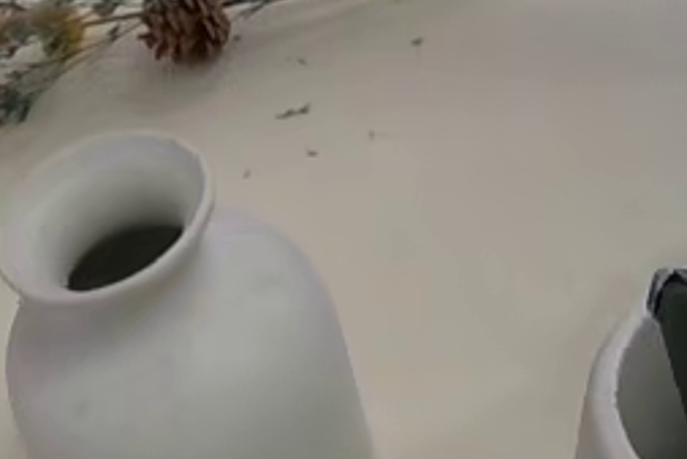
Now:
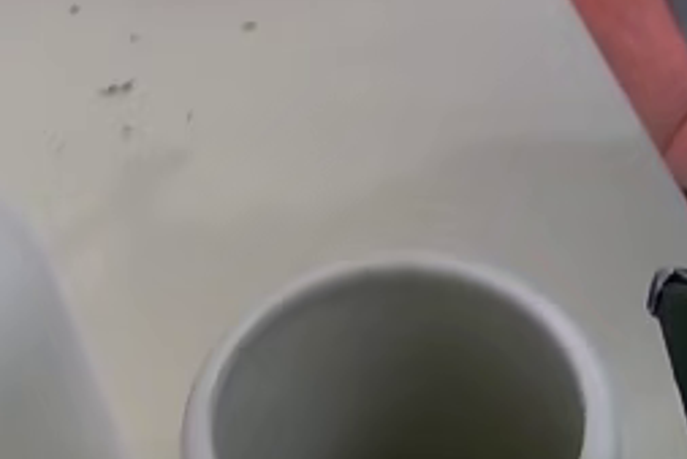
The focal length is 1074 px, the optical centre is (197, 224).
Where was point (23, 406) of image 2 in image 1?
[314, 424]
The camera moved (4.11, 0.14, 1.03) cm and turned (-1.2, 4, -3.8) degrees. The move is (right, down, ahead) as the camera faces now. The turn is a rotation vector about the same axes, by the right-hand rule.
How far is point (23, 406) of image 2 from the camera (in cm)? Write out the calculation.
In image 1: (314, 424)
Lens distortion: small
With the camera's turn undone = (314, 424) rotated by (1.2, -4, 3.8) degrees = (226, 405)
Shift in x = 226 - 23 = 203 px
Pixels from centre = 226 - 197 = 29 px
Depth = (focal length * move right - pixels from centre * move ahead) / shift = (1074 * 4.11 - 29 * 1.03) / 203 = (4414.14 - 29.87) / 203 = 4384.27 / 203 = 21.6 cm
